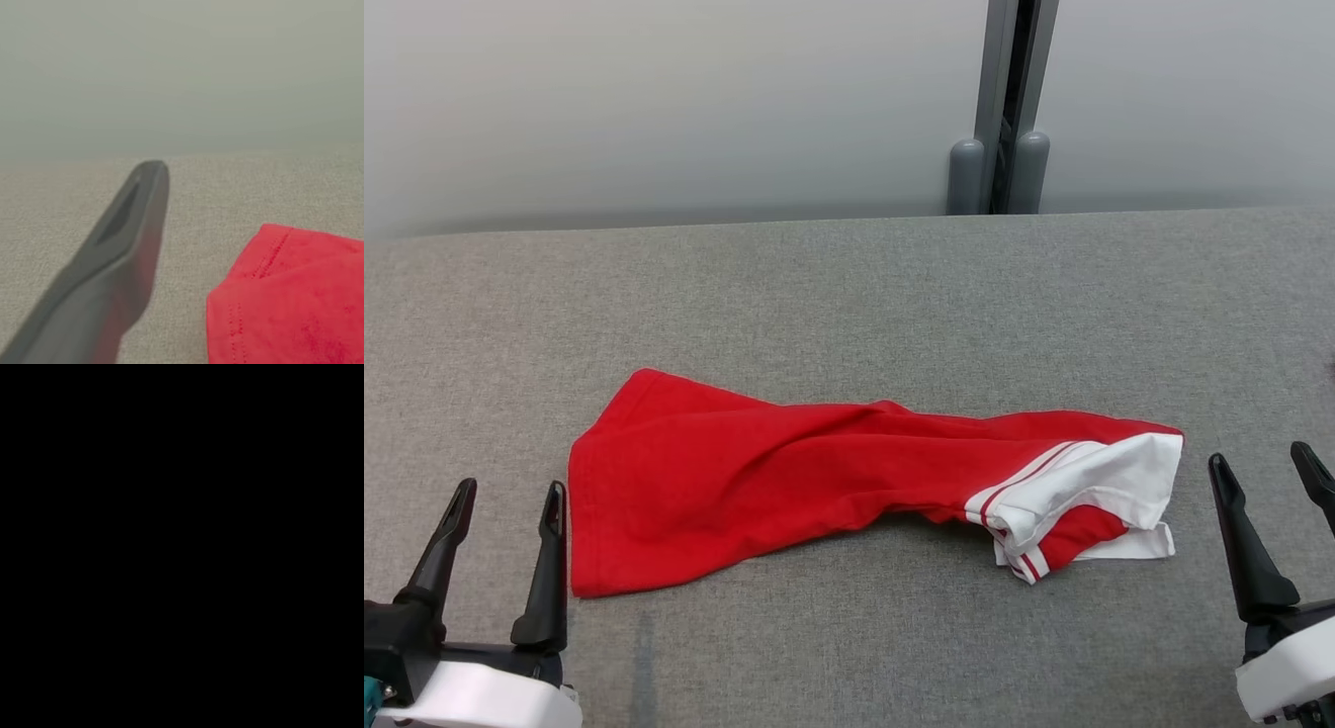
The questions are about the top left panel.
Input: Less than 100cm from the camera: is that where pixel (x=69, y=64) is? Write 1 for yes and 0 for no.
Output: 1
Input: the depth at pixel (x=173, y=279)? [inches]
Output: Maybe 12.3in.
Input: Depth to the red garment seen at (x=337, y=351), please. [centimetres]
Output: I'd say 22.3cm.
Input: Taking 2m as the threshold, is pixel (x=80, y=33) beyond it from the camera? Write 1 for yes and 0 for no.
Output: 0
